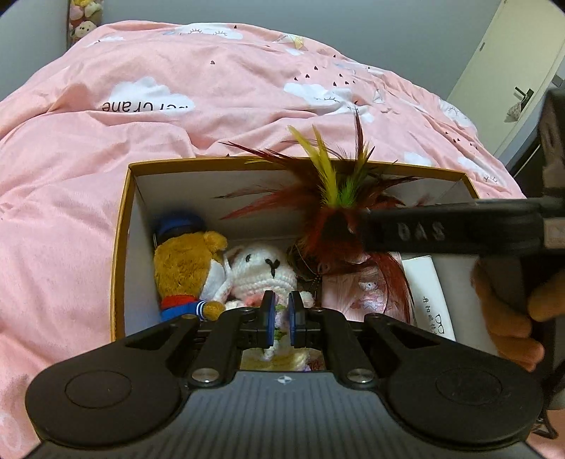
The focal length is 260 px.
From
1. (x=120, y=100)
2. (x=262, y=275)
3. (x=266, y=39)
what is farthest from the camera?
(x=266, y=39)

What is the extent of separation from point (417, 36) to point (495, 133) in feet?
3.317

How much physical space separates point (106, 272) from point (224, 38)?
2.572 ft

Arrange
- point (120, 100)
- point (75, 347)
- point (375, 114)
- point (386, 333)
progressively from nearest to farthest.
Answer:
point (386, 333), point (75, 347), point (120, 100), point (375, 114)

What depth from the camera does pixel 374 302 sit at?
0.222m

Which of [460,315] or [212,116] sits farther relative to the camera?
[212,116]

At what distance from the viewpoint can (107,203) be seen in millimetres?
174

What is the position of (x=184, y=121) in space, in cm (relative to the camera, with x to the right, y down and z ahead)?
(-13.2, -15.2, 31.1)

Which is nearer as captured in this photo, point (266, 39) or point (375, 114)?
point (375, 114)

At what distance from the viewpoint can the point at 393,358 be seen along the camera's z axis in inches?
2.58

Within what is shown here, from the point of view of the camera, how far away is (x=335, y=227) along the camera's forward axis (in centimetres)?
18.7

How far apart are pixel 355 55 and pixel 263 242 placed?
2081 mm

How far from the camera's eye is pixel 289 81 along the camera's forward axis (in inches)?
19.02

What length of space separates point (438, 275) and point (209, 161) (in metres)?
0.264

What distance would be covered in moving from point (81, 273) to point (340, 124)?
1.376 feet

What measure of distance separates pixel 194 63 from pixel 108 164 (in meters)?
0.246

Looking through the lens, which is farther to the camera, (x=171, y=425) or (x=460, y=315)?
(x=460, y=315)

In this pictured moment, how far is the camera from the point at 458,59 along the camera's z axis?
1.561 m

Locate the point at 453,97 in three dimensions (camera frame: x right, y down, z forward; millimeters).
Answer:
(1623, -1309, 1859)

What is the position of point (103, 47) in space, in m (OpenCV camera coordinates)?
(-0.516, -0.542, 0.471)

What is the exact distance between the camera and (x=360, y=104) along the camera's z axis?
591 mm

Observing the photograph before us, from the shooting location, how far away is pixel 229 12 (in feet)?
4.237

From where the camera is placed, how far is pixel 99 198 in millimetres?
173
